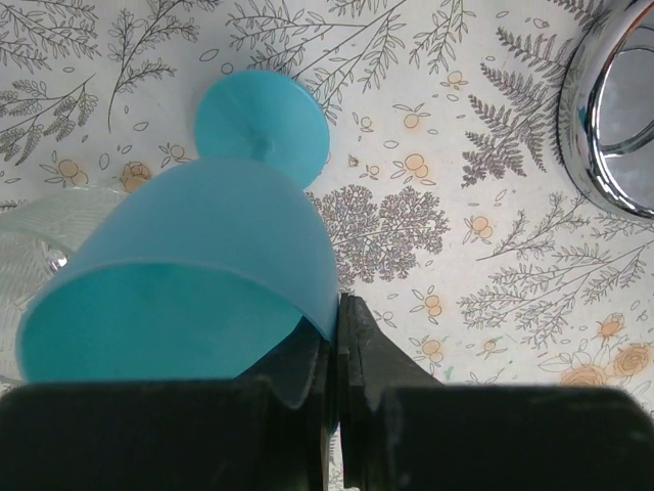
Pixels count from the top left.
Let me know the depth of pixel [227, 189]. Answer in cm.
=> 12.7
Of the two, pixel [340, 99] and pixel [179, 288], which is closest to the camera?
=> pixel [179, 288]
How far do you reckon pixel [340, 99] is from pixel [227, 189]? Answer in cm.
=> 14.5
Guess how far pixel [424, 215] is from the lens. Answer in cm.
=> 27.5
